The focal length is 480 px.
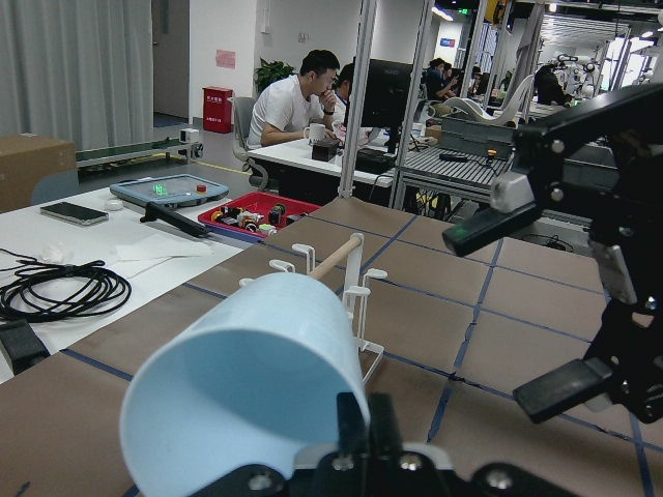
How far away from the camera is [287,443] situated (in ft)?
0.612

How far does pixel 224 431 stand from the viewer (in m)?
0.181

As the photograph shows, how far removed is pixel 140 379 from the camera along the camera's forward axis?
151 mm

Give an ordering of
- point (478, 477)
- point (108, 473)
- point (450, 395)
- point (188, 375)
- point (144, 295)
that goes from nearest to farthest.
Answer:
point (478, 477)
point (188, 375)
point (108, 473)
point (450, 395)
point (144, 295)

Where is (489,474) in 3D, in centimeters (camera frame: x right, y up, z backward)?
(3.5, -5.0, -10.7)

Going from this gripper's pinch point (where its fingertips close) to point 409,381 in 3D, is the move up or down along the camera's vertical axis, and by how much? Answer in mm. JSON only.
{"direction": "down", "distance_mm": 125}

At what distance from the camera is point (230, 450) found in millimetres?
178

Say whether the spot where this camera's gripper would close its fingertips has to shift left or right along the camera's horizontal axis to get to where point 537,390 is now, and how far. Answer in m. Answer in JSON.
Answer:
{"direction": "right", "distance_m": 0.085}

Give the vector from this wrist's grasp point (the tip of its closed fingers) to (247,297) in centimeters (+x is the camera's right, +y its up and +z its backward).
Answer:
(-4.4, 4.0, -1.4)

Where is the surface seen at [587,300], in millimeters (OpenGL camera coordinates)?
(518, -103, -980)

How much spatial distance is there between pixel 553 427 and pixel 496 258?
57.3 centimetres

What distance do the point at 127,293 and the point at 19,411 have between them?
41.4 cm

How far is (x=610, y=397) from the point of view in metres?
0.230

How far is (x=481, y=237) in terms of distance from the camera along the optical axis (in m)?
0.260

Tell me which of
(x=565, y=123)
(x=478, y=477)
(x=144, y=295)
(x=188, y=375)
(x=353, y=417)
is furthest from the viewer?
(x=144, y=295)

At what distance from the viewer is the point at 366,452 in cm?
12.3

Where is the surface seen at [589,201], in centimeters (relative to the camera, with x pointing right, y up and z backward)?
(10.6, 2.0, -19.8)

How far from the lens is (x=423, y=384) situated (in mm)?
665

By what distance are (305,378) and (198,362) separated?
0.164ft

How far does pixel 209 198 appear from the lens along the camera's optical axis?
1437 millimetres

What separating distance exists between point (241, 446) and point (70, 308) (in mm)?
798

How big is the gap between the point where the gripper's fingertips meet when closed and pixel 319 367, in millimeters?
58

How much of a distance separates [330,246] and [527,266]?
1.506 feet

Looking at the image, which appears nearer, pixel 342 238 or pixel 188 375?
pixel 188 375

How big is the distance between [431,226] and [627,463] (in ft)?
2.636

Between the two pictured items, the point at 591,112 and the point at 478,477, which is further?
the point at 591,112

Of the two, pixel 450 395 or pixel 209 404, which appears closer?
pixel 209 404
